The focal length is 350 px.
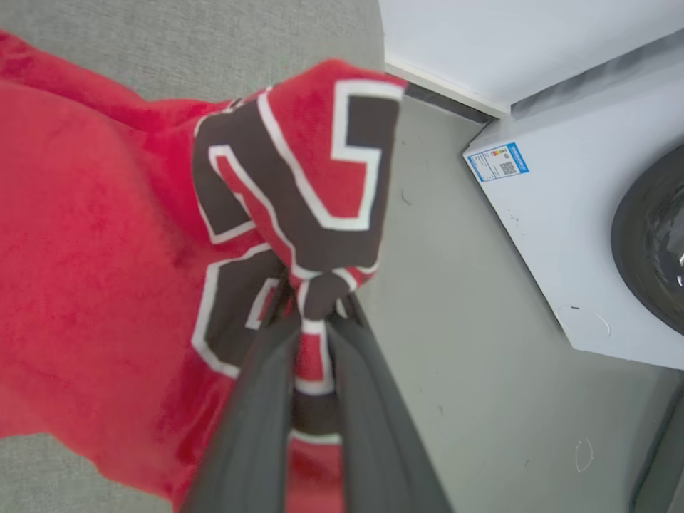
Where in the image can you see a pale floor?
[467, 342]

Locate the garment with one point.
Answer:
(33, 249)

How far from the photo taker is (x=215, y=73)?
185 mm

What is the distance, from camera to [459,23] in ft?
1.740

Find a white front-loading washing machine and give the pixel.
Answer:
(638,236)

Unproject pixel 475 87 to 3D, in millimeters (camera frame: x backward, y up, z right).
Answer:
(-666, 316, 247)

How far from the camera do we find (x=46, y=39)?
0.143 metres

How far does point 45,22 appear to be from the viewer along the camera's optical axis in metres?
0.143

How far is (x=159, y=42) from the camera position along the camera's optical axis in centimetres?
17.0

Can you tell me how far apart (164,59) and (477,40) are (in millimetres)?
549

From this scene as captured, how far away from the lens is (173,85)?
0.567 feet

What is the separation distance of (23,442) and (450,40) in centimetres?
68.0

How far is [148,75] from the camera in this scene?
0.546 feet

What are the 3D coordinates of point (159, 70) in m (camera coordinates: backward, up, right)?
(-0.169, 0.097, -0.094)

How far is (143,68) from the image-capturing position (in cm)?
16.5
